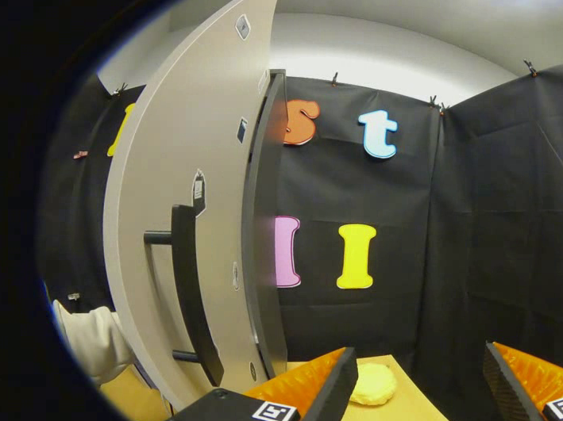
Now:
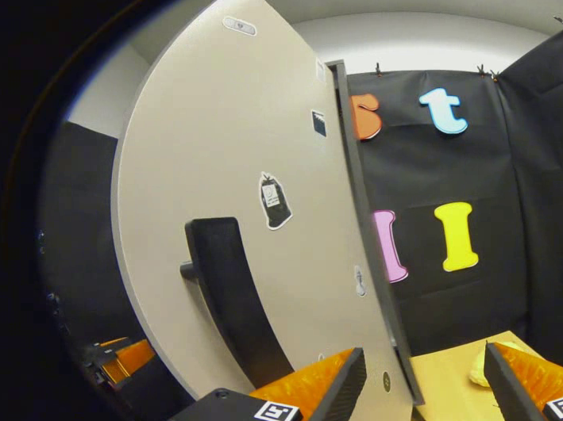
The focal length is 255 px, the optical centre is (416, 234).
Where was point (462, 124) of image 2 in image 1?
[391, 150]
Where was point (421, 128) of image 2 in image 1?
[350, 146]
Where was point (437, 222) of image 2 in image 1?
[340, 239]
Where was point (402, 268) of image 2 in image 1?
[296, 276]
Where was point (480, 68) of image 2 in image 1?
[431, 99]
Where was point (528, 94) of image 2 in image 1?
[466, 134]
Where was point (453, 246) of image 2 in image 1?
[349, 265]
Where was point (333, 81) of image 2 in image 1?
[267, 89]
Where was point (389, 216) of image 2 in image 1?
[293, 223]
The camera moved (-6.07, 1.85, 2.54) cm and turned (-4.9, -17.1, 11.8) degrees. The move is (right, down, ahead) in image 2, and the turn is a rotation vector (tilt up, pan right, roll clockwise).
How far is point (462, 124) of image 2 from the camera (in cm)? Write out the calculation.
Same point in image 1: (391, 150)
Lens distortion: too large to triangulate
Estimated depth ≈ 70.3 cm
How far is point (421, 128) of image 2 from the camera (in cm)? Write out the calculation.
Same point in image 1: (350, 146)
Lens distortion: too large to triangulate
Estimated depth ≈ 68.2 cm
